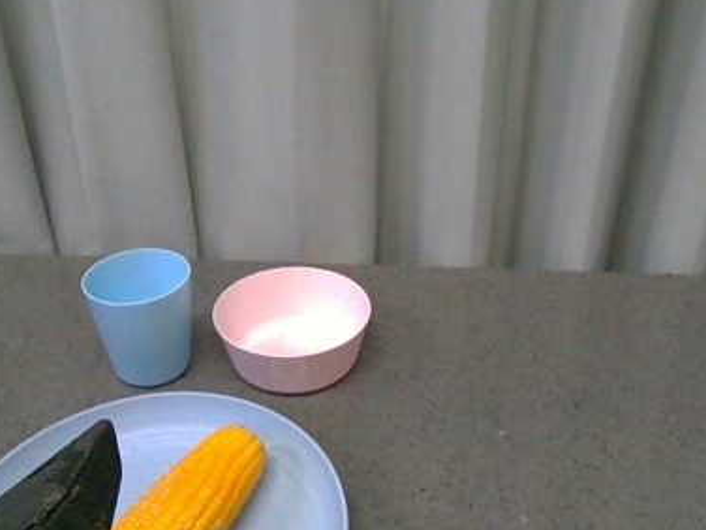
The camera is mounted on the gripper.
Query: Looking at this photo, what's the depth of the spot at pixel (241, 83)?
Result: 64.6cm
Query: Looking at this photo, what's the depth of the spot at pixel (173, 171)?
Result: 68.4cm
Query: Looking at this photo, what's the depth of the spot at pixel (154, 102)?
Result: 64.4cm
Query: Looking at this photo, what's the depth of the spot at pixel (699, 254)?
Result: 70.6cm
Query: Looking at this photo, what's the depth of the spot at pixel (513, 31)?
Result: 63.1cm
